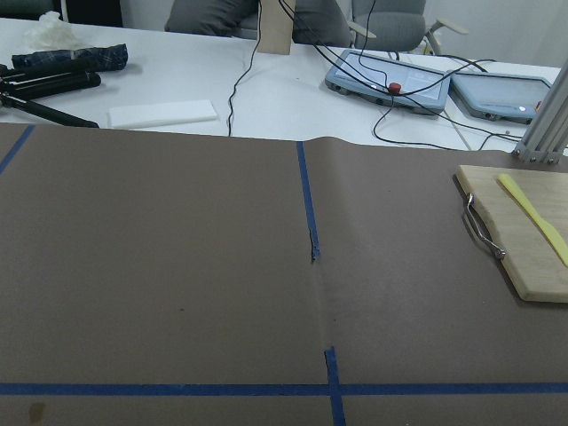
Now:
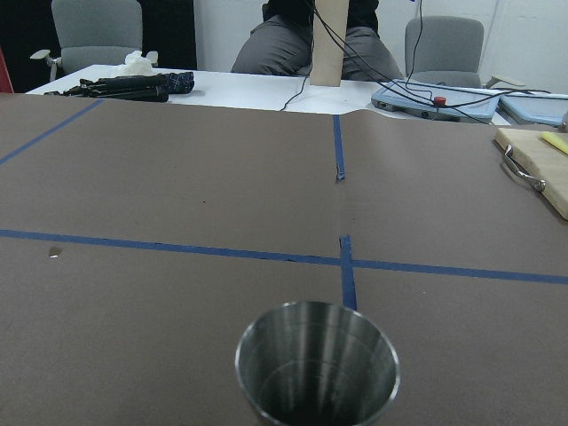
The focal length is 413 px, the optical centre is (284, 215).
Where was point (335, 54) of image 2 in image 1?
[284, 19]
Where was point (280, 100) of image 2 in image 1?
[228, 81]
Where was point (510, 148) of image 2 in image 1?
[472, 198]
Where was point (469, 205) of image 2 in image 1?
[438, 285]
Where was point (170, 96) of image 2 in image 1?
[103, 76]
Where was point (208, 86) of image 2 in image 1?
[143, 57]
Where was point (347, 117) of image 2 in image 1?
[312, 147]
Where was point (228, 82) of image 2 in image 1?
[166, 48]
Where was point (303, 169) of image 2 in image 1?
[277, 240]
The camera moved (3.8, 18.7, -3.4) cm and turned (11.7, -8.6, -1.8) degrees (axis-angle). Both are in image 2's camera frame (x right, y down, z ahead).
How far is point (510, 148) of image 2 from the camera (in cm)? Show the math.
Match in image 1: (472, 198)
Lens distortion: small
With the camera's turn undone = (472, 198) rotated by (-11.7, 8.6, 1.8) degrees = (556, 293)
Disparity in y = 293 - 148 = 145 px
Pixels from centre = 293 - 215 = 78 px
Depth = (focal length × move down - pixels from centre × move ahead) / disparity = (413 × 18.7 - 78 × (-3.4)) / 145 = (7723.1 - (-265.2)) / 145 = 7988.3 / 145 = 55.1 cm
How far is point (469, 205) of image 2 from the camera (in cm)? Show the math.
Match in image 1: (438, 285)
Lens distortion: small
With the camera's turn undone = (438, 285) rotated by (-11.7, 8.6, 1.8) degrees = (522, 392)
Disparity in y = 392 - 205 = 187 px
Pixels from centre = 392 - 215 = 177 px
Depth = (focal length × move down - pixels from centre × move ahead) / disparity = (413 × 18.7 - 177 × (-3.4)) / 187 = (7723.1 - (-601.8)) / 187 = 8324.9 / 187 = 44.5 cm
